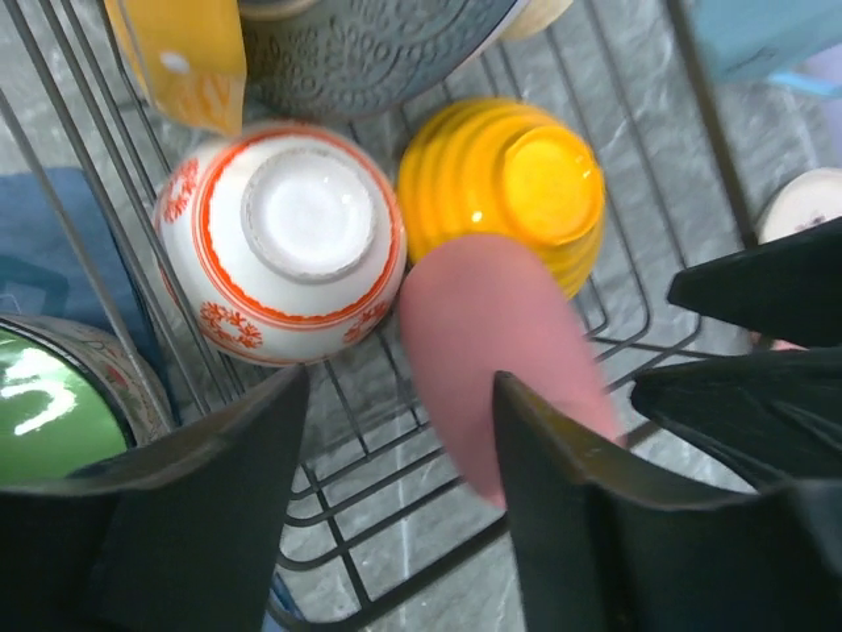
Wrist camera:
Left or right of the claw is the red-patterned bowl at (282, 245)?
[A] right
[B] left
B
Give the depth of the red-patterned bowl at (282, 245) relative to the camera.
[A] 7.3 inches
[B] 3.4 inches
A
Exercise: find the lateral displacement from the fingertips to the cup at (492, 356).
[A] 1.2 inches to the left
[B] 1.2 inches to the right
B
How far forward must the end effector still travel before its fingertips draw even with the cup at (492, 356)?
0.9 inches.
